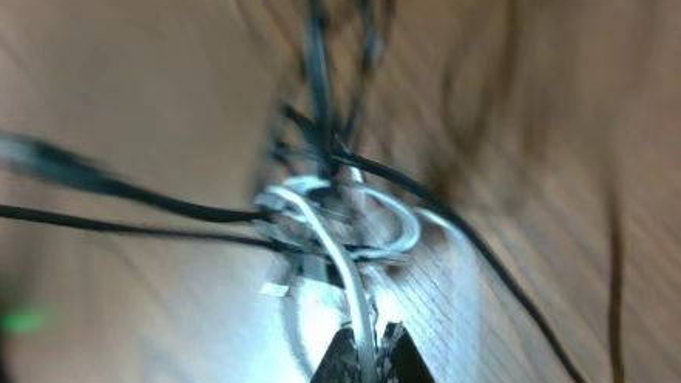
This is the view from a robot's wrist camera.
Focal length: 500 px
estimated depth of point (x=232, y=30) = 35 centimeters
point (x=368, y=31) distance from lens = 30 centimeters
relative depth point (x=391, y=51) wrt point (x=582, y=229) = 5 centimeters
depth order point (x=578, y=159) vs point (x=105, y=71) - farther = point (x=105, y=71)
